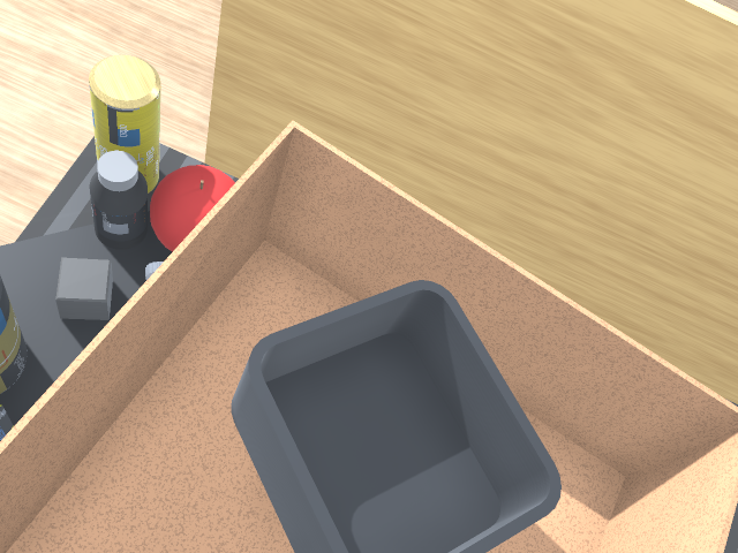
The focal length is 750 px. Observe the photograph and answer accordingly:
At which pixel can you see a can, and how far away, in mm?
(127,111), 575 mm

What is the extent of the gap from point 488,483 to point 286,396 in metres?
0.158

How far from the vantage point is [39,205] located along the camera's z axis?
1.495 meters

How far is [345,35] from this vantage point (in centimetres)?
92.4

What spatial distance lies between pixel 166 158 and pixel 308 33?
0.321 meters

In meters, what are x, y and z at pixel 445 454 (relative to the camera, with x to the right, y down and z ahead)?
(0.055, 0.128, 0.541)

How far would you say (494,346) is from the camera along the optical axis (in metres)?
0.631

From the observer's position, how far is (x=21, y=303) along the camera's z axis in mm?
615

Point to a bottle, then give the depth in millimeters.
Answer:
[119, 201], 598 millimeters

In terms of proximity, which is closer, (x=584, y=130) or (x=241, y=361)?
(x=241, y=361)

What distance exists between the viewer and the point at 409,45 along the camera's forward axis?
0.903 m

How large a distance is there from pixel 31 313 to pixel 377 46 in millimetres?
523

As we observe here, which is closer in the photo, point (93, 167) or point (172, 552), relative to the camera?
point (172, 552)

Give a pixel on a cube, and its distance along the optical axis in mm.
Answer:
[84,288], 594 mm

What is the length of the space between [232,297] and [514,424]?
0.284 metres

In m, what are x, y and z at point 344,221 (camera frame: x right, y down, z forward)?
(-0.020, -0.044, 0.609)

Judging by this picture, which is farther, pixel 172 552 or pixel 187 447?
pixel 187 447

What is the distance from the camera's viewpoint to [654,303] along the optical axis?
114.5 cm

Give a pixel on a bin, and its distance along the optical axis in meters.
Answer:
(391, 431), 0.538 meters

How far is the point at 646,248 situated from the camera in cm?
105.1

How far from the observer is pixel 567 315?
0.551m
